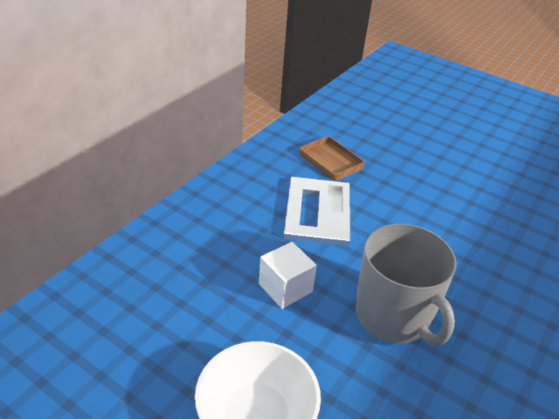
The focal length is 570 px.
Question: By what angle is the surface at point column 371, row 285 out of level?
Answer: roughly 89 degrees

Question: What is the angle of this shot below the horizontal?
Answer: roughly 41 degrees

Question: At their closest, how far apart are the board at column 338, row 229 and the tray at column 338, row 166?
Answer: roughly 1.2 cm

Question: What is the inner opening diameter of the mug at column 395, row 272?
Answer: roughly 8.1 cm

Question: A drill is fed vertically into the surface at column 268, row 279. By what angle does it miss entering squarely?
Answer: roughly 90 degrees

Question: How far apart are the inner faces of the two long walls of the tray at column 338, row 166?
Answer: roughly 5.1 cm

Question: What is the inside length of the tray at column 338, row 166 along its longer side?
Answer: roughly 7.1 cm

